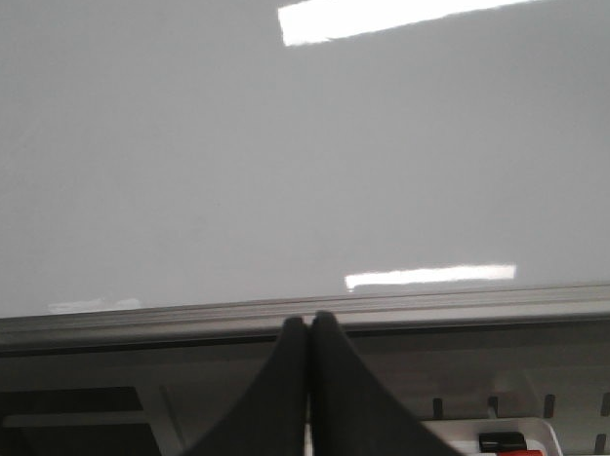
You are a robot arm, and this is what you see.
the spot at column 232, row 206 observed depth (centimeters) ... 30.9
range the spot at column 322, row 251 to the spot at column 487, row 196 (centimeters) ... 10.4
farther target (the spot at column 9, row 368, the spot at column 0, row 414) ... spot at column 0, row 414
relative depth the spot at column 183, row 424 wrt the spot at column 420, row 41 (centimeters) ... 9.5
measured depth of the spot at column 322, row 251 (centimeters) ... 29.5
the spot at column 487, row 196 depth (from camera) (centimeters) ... 28.2
